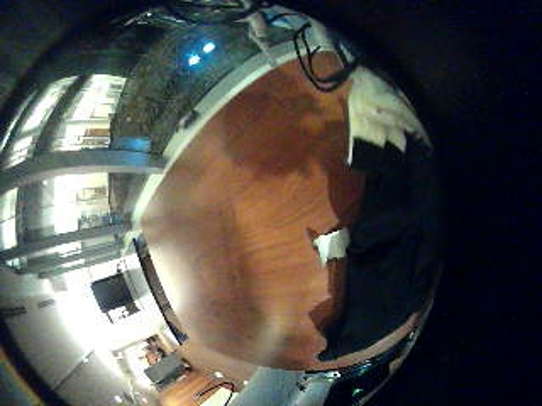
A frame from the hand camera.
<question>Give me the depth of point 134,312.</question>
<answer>411.4 cm</answer>
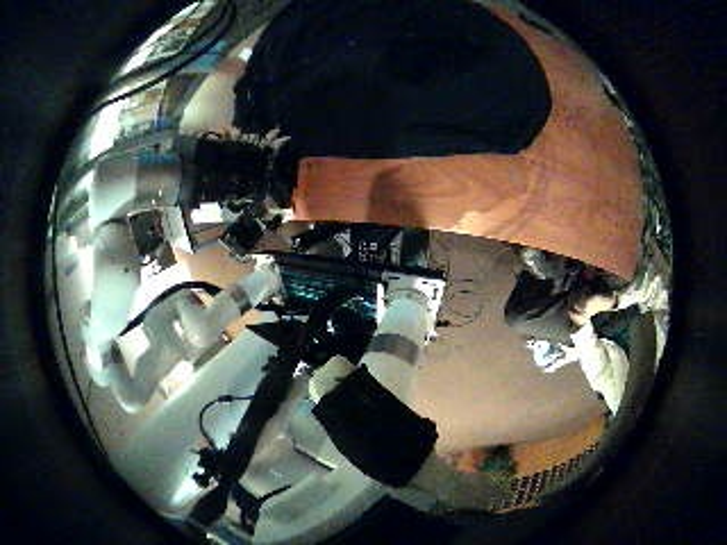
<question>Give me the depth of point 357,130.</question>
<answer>21.1 cm</answer>
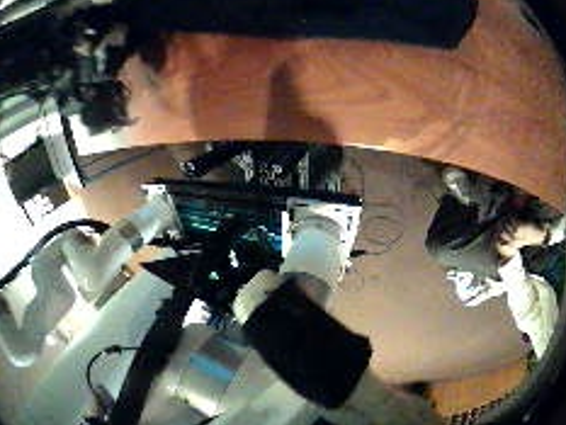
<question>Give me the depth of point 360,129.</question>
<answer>19.6 cm</answer>
